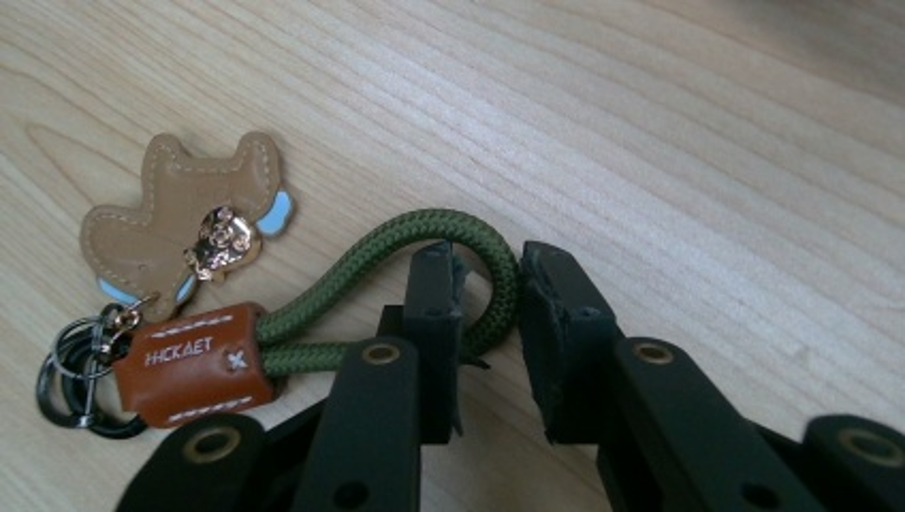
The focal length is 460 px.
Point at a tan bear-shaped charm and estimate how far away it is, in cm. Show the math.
Location: (139, 240)
Edges: (98, 276), (272, 142)
Size in the image = √((272 − 98)² + (276 − 142)²) = 220 px
Actual size ≈ 6.0 cm
Depth = focal length × actual size ÷ size in the image = 460 × 6.0 ÷ 220 = 12.5 cm
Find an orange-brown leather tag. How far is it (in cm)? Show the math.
Location: (191, 372)
Edges: (118, 386), (257, 353)
Size in the image = √((257 − 118)² + (386 − 353)²) = 143 px
Actual size ≈ 3.6 cm
Depth = focal length × actual size ÷ size in the image = 460 × 3.6 ÷ 143 = 11.6 cm
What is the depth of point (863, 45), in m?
0.108
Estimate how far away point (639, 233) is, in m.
0.109
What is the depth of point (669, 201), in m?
0.109
